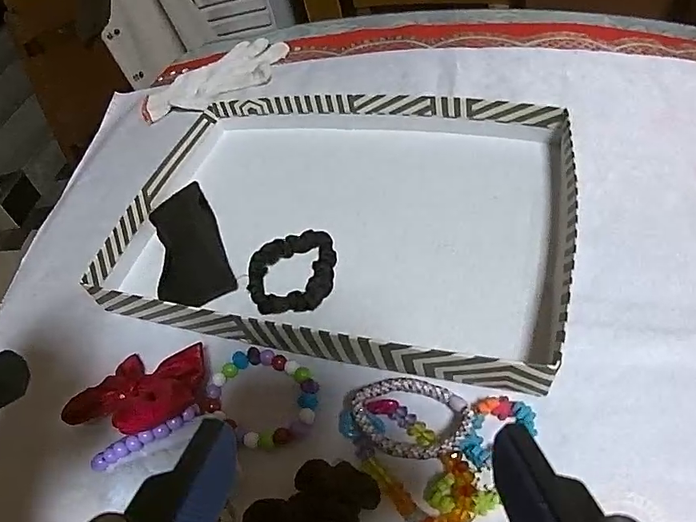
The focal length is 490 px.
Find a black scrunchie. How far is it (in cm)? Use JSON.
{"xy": [308, 299], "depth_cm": 30.1}
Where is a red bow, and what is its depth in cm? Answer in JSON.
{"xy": [139, 399], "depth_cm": 24.6}
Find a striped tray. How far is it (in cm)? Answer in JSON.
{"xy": [530, 378], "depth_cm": 23.4}
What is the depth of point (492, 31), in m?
0.50
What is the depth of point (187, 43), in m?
0.92
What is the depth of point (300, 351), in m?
0.29
